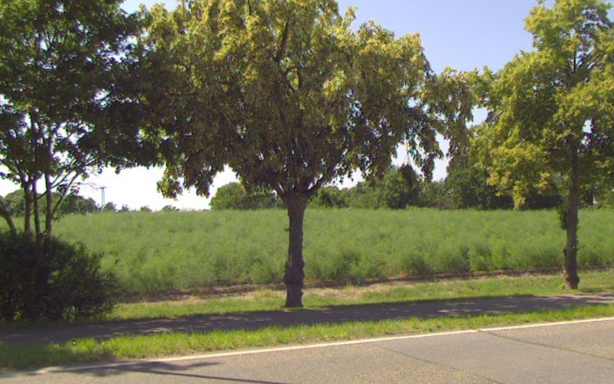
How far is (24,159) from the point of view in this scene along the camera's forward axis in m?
13.1

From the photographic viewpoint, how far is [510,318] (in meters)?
9.88

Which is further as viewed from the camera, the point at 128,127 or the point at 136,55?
the point at 136,55

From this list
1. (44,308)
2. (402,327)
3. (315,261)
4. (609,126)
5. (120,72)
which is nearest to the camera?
(402,327)

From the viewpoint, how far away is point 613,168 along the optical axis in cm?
1831

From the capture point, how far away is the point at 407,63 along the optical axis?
14.4 meters

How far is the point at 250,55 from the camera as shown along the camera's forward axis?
1240cm

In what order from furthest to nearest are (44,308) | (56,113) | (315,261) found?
(315,261) → (56,113) → (44,308)

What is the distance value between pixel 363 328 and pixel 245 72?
5497 mm

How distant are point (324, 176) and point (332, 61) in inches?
128

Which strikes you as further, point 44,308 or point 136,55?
point 136,55

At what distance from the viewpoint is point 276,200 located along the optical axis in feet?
48.5

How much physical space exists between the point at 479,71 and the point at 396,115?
21.8 ft

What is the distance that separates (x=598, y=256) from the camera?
98.3ft

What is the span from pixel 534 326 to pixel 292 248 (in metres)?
7.37

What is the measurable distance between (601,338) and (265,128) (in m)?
7.55

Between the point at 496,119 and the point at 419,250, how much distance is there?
790cm

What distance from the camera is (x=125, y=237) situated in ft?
96.3

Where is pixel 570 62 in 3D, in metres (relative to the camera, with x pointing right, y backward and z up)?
(7.64, -20.34, 3.61)

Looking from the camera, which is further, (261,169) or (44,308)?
(261,169)

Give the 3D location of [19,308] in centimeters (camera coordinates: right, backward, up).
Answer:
(-518, -1215, -200)

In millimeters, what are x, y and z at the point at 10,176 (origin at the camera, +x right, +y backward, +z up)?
(-6187, -14128, 303)

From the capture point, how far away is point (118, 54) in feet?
43.7
